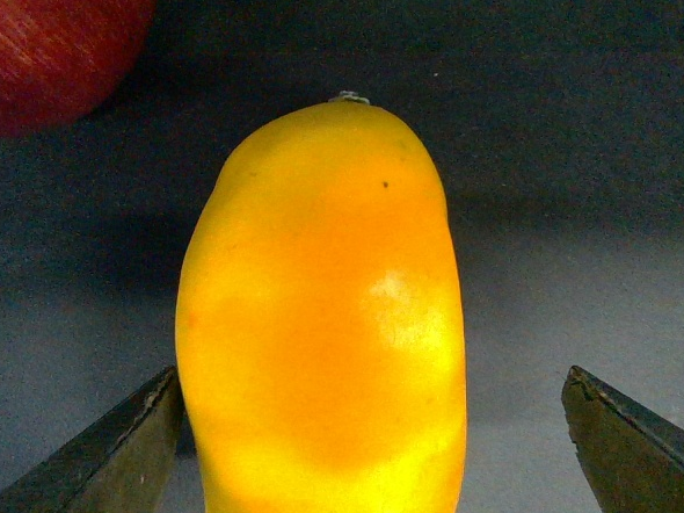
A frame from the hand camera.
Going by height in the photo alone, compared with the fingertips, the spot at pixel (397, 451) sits lower.
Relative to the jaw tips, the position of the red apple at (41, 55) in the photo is higher.
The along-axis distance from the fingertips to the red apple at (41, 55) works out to 15 millimeters.
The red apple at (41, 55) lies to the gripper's left.
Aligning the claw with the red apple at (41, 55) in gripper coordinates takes 59 millimeters to the left and 63 millimeters up.
